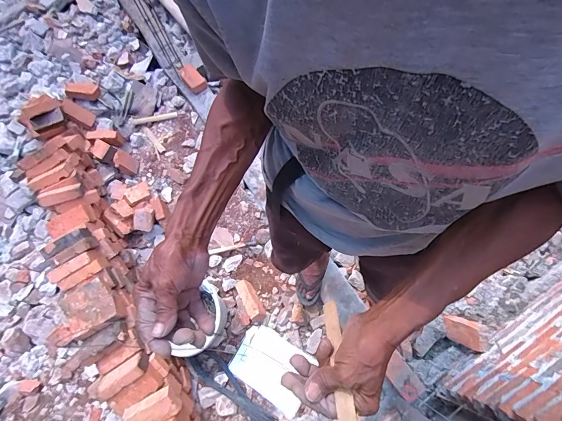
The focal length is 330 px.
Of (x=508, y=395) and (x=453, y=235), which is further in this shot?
(x=508, y=395)

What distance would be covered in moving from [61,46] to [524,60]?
2.299 meters

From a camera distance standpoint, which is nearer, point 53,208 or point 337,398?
point 337,398

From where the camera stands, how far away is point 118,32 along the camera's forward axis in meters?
1.859

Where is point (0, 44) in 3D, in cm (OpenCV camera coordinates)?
(-157.1, -92.8, 183.4)

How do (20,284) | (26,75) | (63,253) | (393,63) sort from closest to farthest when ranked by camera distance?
(393,63)
(63,253)
(20,284)
(26,75)

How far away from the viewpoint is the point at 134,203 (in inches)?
57.58

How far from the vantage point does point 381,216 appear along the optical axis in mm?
362

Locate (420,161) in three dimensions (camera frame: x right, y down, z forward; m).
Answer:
(0.110, -0.039, 0.258)

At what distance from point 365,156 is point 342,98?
2.54 inches

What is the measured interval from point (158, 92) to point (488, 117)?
1.805 meters

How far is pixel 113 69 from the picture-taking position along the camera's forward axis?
70.22 inches

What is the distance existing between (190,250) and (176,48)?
1.654m

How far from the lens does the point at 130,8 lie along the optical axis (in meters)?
1.890

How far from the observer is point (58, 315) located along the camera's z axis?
4.504 ft

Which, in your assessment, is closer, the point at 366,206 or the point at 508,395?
the point at 366,206

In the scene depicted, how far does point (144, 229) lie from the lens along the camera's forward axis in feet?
4.603

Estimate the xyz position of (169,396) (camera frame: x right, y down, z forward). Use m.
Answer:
(-0.347, 0.579, 1.021)

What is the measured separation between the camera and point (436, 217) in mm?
321

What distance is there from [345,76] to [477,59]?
0.239 feet

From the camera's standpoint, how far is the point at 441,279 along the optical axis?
1.152 ft

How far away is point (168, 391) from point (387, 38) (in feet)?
3.772

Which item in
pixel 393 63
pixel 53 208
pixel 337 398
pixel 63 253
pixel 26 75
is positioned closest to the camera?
pixel 393 63
